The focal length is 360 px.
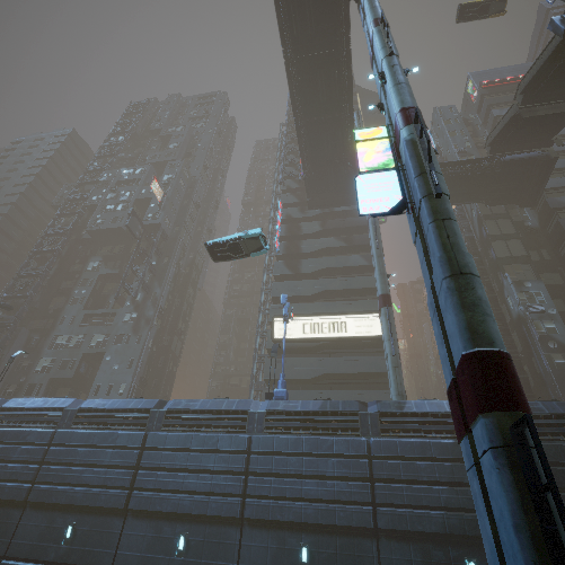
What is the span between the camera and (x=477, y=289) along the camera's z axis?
302 inches

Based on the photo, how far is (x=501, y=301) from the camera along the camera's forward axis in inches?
1410

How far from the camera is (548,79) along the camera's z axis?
25090 mm

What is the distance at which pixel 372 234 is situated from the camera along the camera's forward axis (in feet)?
97.7

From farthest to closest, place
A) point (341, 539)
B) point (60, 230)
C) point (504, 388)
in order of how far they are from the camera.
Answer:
point (60, 230), point (341, 539), point (504, 388)

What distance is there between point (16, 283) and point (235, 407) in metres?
44.9

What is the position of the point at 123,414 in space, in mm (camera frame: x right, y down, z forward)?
(-9588, 7845, 21805)

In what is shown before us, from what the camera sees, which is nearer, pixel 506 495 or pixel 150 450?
pixel 506 495

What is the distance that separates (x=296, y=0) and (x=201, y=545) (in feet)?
119

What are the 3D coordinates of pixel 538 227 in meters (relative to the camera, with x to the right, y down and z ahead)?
(27.21, -6.03, 39.20)

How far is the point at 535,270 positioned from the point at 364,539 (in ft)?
97.8

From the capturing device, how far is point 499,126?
107ft

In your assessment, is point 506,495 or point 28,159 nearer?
point 506,495

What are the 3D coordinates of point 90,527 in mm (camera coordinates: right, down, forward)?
(-9552, 12069, 18292)

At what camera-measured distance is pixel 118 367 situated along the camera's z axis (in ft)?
132

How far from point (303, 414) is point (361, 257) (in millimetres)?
23331

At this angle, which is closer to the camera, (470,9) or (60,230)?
(470,9)

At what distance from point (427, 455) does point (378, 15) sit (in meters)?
21.5

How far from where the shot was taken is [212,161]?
6698 cm

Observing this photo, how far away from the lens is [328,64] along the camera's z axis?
3113 cm

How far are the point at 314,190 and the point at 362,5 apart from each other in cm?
2209

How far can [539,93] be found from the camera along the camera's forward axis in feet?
88.5

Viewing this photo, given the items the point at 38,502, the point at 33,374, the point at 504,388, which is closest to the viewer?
the point at 504,388
